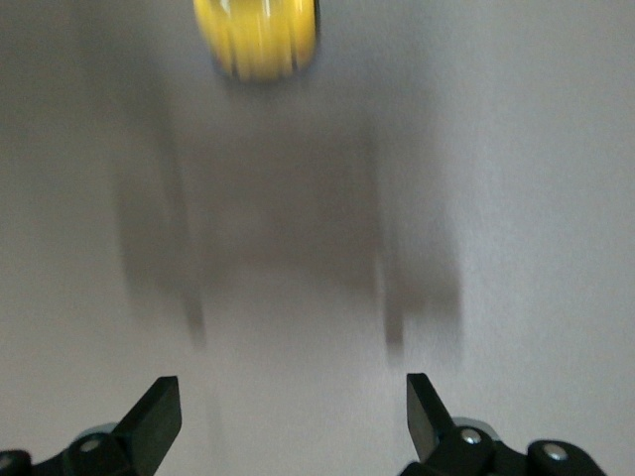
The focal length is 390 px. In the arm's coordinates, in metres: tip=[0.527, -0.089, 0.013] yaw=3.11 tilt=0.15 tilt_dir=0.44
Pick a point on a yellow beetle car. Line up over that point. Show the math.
Yellow beetle car: at (261, 40)
Spot straight below the gripper: (299, 365)
Gap right in the picture ≈ -0.010 m
Gap up in the picture ≈ 0.136 m
Picture right, in the arm's axes = (cos(yaw), sin(yaw)) = (cos(3.11), sin(3.11)) = (-1.000, 0.032)
Picture up, in the arm's axes = (-sin(yaw), cos(yaw)) = (-0.032, -1.000)
Move = gap right · picture right + gap up · picture up = -0.010 · (-1.000, 0.032) + 0.136 · (-0.032, -1.000) = (0.006, -0.136) m
New position = tip + move = (0.527, -0.089) + (0.006, -0.136) = (0.533, -0.225) m
Distance to move = √(0.006² + (-0.136)²) = 0.136 m
Lined up to begin with (within 0.02 m)? 0.136 ≥ 0.02, so no
